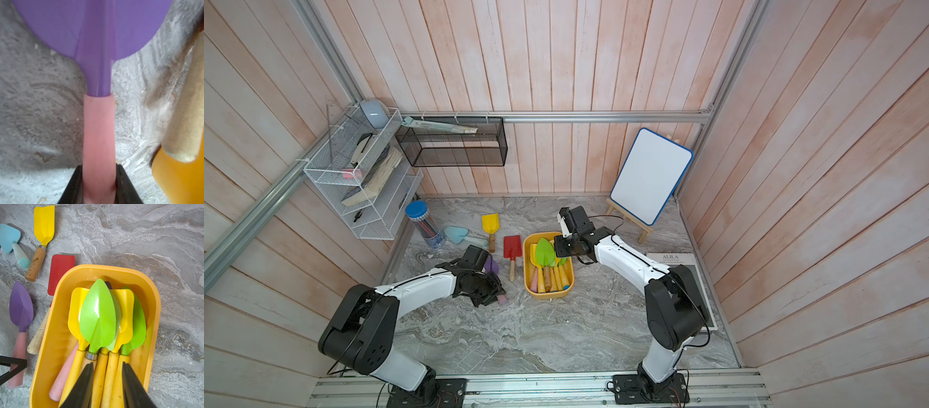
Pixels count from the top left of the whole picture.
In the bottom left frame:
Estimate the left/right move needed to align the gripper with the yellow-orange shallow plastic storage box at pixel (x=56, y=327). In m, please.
left by 0.092 metres
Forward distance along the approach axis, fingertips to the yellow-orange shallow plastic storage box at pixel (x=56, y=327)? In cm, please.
9.7 centimetres
